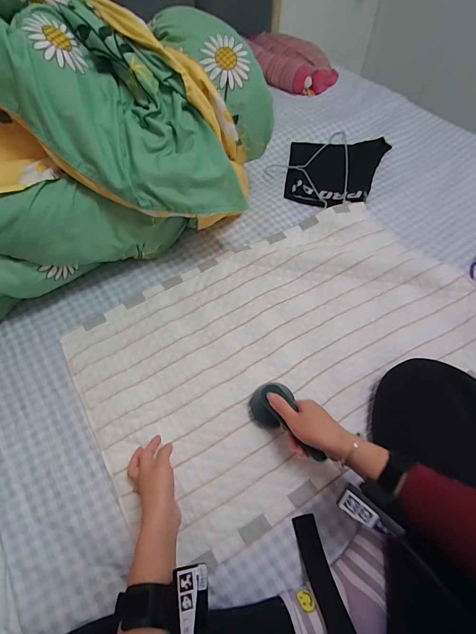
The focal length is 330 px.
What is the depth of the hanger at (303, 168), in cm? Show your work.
Edges: (264, 170), (348, 170)
Real size: about 22.5 cm
Apparent size = 348 - 264 = 84 px
Distance = focal length * real size / apparent size = 330 * 22.5 / 84 = 88.4 cm
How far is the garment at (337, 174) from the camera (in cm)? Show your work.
Edges: (290, 147), (392, 147)
Real size: about 26.8 cm
Apparent size = 392 - 290 = 102 px
Distance = focal length * real size / apparent size = 330 * 26.8 / 102 = 86.7 cm
